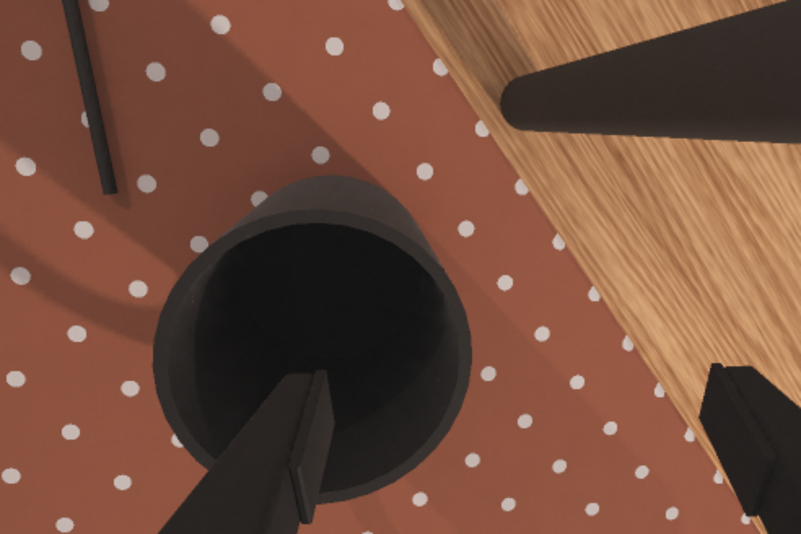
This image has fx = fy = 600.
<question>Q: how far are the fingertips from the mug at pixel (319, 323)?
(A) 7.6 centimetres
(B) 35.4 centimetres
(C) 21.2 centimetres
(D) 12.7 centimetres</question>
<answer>D</answer>
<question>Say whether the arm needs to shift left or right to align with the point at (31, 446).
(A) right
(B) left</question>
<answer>B</answer>
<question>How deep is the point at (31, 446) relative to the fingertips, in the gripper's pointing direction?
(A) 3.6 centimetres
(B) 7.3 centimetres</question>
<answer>B</answer>
